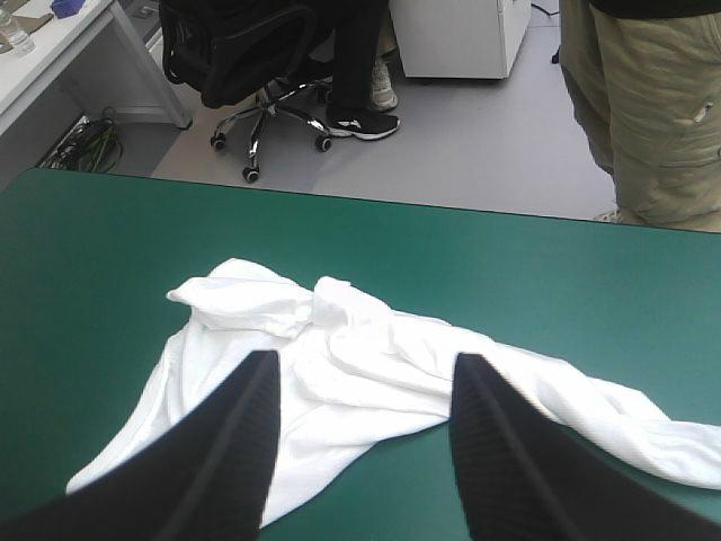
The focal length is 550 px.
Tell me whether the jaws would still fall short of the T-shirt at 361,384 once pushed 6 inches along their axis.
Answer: Yes.
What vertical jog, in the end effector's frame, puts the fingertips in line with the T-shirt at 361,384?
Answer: 9.6 inches down.
